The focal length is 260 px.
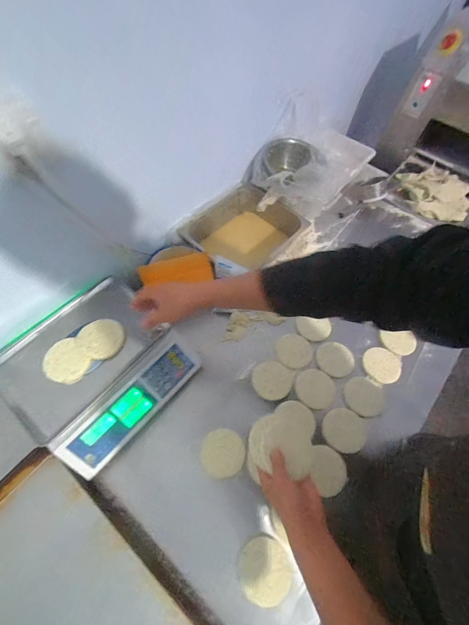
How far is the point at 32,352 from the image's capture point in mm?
777

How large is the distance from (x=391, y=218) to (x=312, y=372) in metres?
0.746

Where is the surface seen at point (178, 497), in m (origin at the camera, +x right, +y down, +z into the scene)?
(-0.132, 0.435, 0.611)

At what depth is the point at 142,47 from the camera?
1.855 feet

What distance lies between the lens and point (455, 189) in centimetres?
103.3

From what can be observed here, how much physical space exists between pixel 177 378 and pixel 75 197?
459 millimetres

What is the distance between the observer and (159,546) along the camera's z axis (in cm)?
54.3

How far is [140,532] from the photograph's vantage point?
0.545m

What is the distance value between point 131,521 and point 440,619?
1.730ft

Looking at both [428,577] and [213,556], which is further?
[213,556]

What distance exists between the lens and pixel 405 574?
35.4 cm

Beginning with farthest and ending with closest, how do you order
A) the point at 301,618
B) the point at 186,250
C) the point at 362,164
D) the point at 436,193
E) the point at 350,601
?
the point at 362,164, the point at 436,193, the point at 186,250, the point at 301,618, the point at 350,601

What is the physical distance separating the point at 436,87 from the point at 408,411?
1.120 meters

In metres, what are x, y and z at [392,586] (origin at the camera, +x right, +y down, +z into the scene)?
(0.208, 0.361, 0.347)

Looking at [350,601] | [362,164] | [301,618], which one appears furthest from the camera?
[362,164]

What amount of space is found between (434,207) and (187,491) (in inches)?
50.62

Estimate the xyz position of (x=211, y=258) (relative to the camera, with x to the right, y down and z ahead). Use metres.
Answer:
(-0.065, -0.152, 0.741)

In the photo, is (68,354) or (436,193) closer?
(68,354)

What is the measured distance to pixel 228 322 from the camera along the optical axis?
74.4 cm

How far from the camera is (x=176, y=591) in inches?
19.85

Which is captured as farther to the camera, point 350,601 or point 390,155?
point 390,155

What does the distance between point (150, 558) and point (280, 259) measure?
849 millimetres

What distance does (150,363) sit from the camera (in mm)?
609
